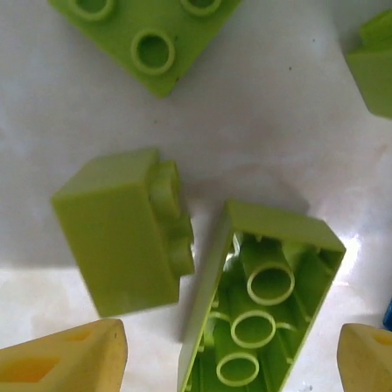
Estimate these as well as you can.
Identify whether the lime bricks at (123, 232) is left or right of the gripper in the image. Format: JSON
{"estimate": "left"}
